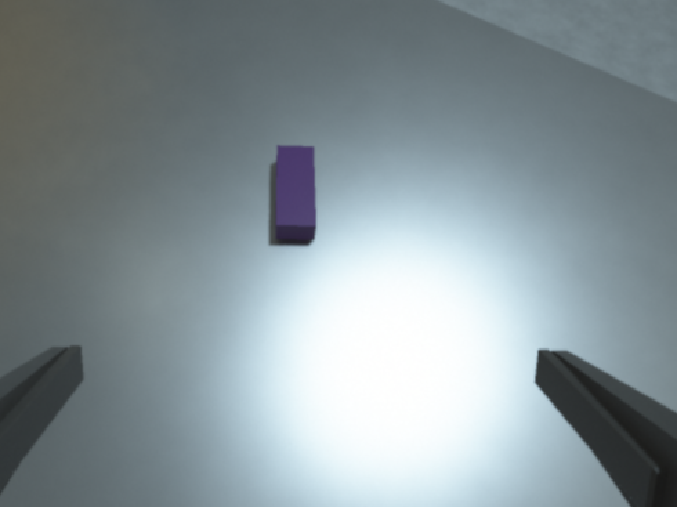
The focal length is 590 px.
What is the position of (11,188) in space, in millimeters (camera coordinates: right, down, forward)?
(-227, -45, 393)

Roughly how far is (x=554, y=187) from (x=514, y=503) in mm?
231

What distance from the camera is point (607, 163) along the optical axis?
467mm

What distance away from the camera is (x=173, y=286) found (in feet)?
1.208

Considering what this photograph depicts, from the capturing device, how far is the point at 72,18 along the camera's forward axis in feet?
1.616

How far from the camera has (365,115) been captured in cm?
46.8

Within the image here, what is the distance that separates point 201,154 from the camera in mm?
428

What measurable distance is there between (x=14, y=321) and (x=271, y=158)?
0.670 ft

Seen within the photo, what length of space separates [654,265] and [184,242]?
320 millimetres

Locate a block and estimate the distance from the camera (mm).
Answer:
[296, 192], 398 mm

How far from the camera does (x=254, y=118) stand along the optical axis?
0.453 metres

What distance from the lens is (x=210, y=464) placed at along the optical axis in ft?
1.034

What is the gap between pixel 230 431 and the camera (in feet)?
1.068

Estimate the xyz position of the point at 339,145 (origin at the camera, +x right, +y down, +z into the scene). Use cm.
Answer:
(0.0, -8.2, 44.7)

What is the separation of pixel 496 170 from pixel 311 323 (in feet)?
0.630
